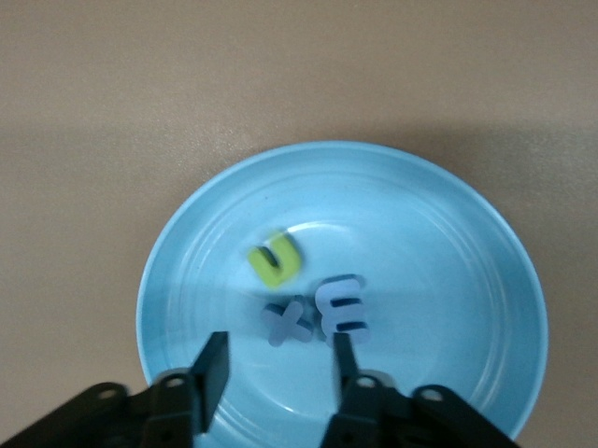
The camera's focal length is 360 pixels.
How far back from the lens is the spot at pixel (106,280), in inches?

roughly 8.3 inches

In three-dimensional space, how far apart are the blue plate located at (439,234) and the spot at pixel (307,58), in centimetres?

roughly 10.7 centimetres

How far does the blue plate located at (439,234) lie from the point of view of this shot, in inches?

roughly 6.8 inches

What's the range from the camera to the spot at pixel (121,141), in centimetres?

roughly 19.4 centimetres

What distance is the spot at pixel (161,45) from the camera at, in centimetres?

roughly 18.2 centimetres

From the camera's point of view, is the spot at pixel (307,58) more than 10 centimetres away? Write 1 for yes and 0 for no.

1

